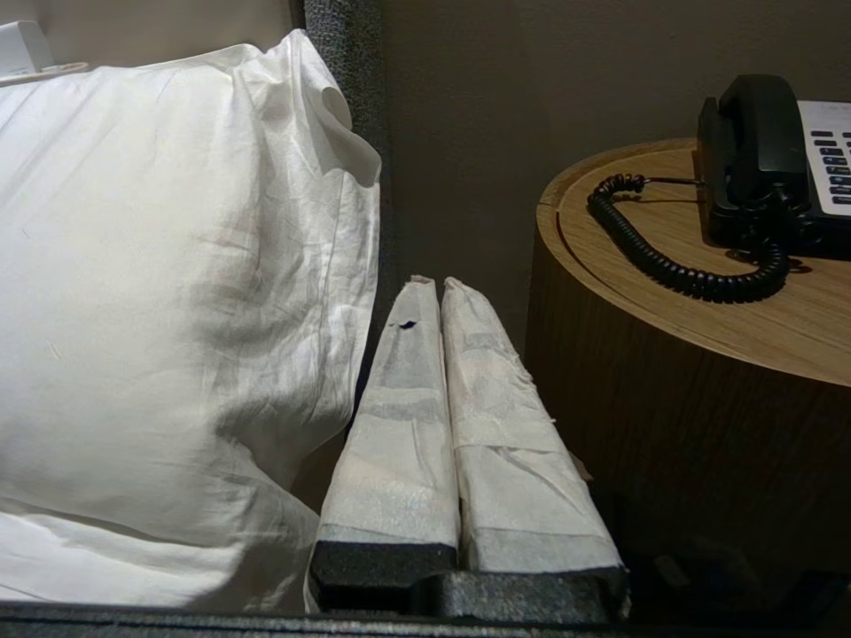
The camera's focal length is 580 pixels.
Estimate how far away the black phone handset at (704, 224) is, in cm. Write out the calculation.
Actual span ≈ 14.9 cm
Edge pixels: (643, 272), (804, 147)
Span in the image = sqrt((804 - 643)^2 + (272 - 147)^2) = 204 px
Distance from the camera = focal length * actual span / span in the image = 580 * 14.9 / 204 = 42.4 cm
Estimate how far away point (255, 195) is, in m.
0.365
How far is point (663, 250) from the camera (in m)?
0.426
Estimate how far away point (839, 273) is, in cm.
40.1
